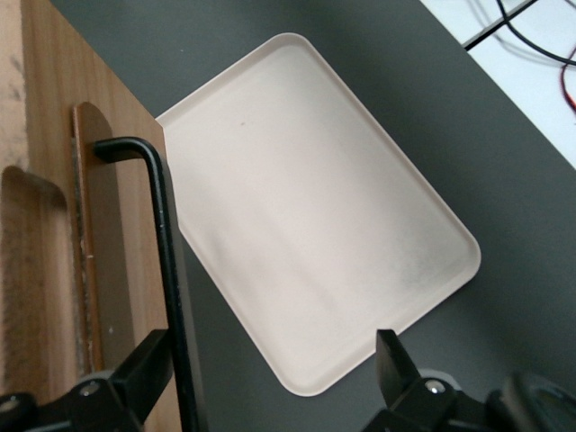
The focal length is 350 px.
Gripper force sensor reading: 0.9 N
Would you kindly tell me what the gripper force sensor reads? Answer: The gripper force sensor reads 0.9 N.
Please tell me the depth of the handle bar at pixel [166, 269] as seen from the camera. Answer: around 0.143 m
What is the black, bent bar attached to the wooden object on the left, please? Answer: A handle.
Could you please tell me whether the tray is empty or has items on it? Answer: It is empty.
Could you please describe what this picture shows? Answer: A pale rectangular tray with rounded corners lies on a dark grey surface, beside a wooden object with a black handle, with parts of a black gripper at the bottom edge.
